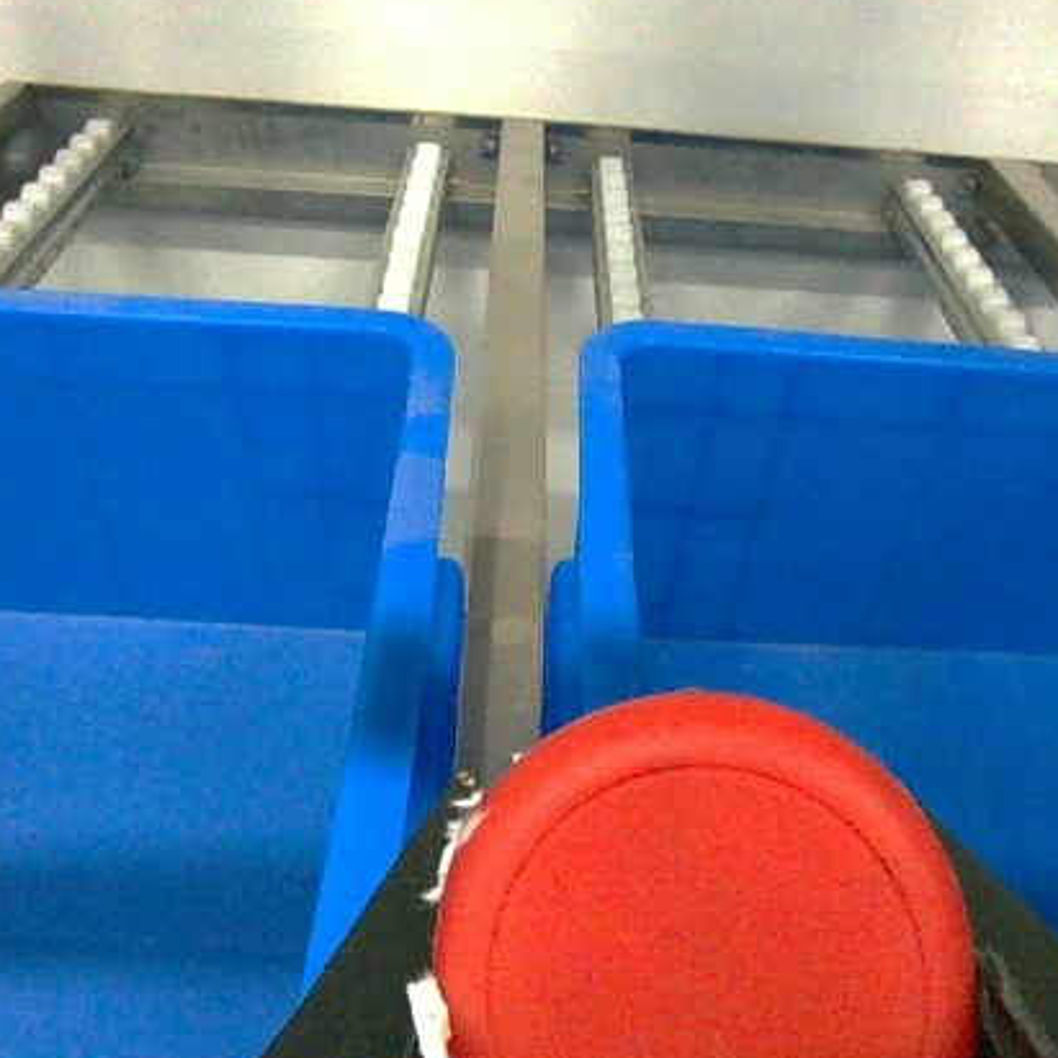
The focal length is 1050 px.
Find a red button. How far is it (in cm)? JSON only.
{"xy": [704, 953], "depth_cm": 6.7}
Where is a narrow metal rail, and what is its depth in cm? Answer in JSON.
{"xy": [508, 436], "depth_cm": 57.3}
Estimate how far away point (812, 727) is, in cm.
7.2
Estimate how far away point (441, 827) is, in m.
0.079
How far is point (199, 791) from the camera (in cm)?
40.9
